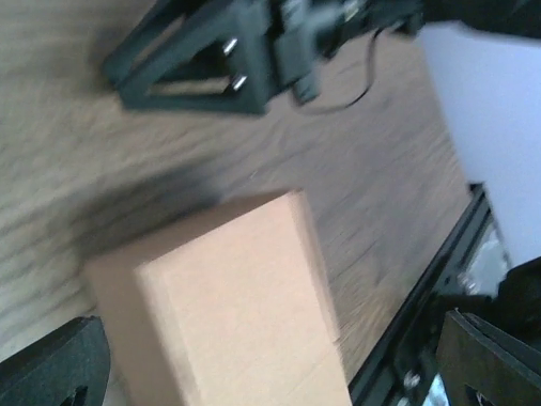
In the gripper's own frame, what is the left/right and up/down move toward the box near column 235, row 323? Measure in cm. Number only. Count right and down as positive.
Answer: [-1.8, 7.6]
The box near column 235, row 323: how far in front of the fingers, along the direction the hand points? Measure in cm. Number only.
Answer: 8.7
